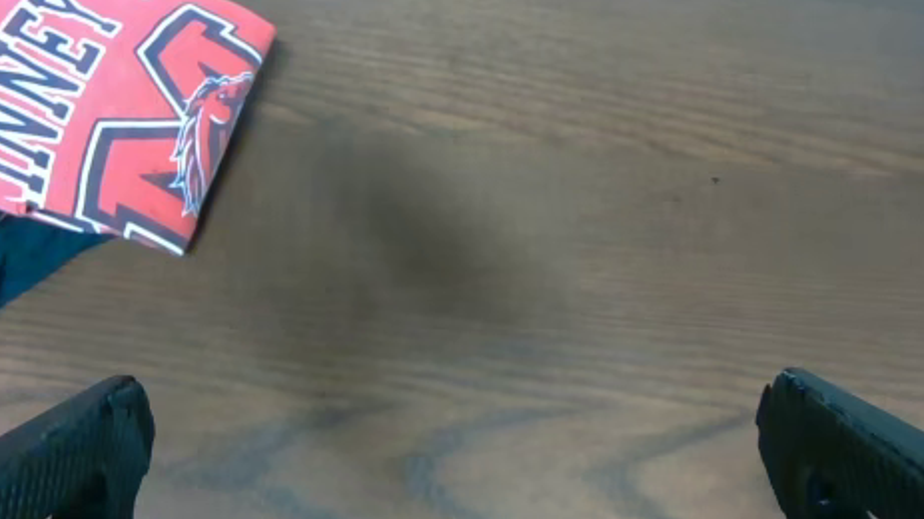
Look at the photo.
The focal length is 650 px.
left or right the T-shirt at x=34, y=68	left
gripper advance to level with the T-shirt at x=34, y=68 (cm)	24.5
